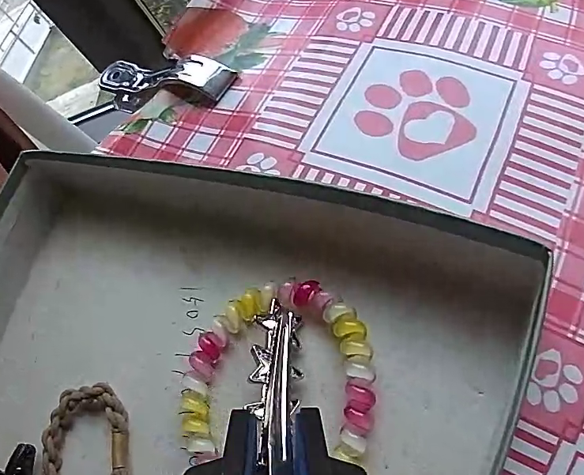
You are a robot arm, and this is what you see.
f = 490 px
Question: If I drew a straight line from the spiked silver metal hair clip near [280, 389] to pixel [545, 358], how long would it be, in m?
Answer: Around 0.082 meters

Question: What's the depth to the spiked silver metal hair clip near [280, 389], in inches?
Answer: Around 5.3 inches

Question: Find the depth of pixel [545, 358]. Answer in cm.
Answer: Around 13.1 centimeters

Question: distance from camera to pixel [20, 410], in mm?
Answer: Around 174 millimeters

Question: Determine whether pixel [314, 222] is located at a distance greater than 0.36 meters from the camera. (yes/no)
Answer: No

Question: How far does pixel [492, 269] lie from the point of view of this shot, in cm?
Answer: Around 12.5 centimeters

